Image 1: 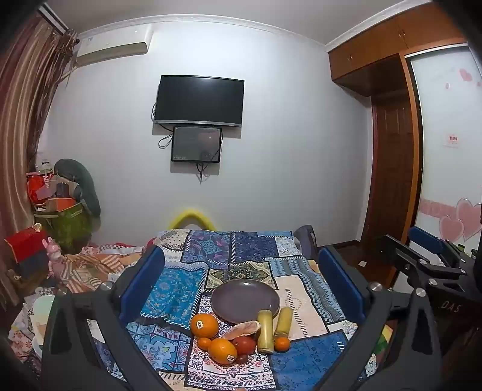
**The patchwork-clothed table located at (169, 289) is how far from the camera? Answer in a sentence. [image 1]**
From the lens, the patchwork-clothed table located at (169, 289) is about 0.46 m away.

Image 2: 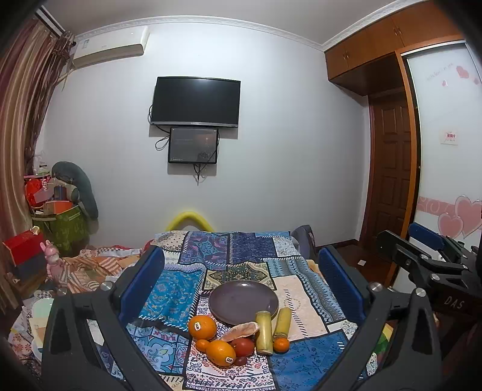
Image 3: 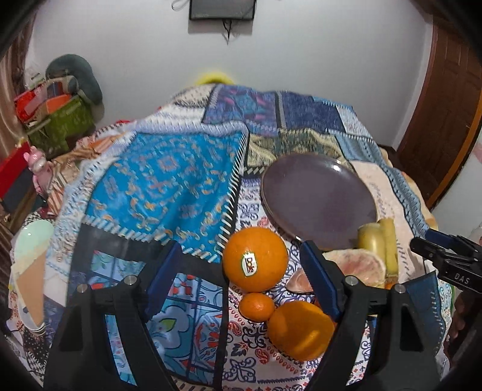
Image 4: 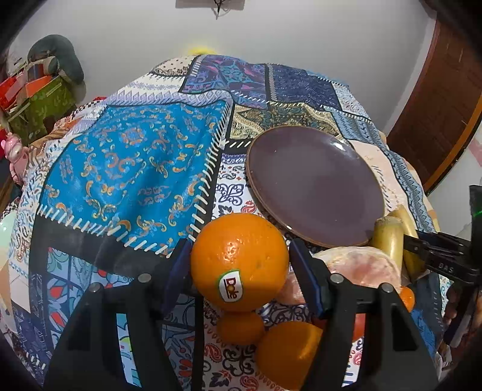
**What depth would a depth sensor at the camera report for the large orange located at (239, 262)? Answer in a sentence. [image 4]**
The range from the camera to the large orange located at (239, 262) is 0.09 m.

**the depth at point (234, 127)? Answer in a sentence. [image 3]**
The camera is separated from point (234, 127) by 0.38 m.

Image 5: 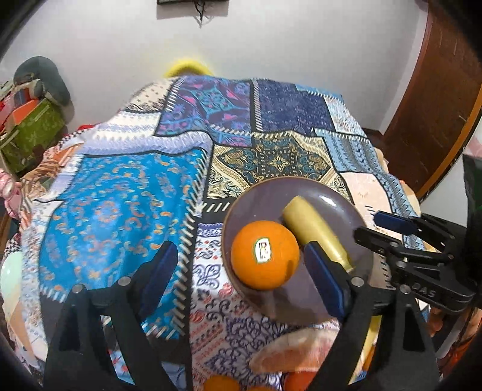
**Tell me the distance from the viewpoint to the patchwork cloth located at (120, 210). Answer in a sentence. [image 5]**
The patchwork cloth located at (120, 210) appears at a camera distance of 0.19 m.

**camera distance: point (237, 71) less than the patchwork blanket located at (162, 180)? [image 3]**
Nope

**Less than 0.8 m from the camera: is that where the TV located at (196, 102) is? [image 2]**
Nope

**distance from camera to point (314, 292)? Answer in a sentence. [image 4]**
The camera sees point (314, 292) at a depth of 0.07 m.

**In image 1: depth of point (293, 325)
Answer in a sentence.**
The z-distance from the camera to point (293, 325) is 0.38 m.

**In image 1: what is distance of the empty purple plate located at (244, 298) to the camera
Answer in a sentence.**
The empty purple plate located at (244, 298) sits 0.49 m from the camera.

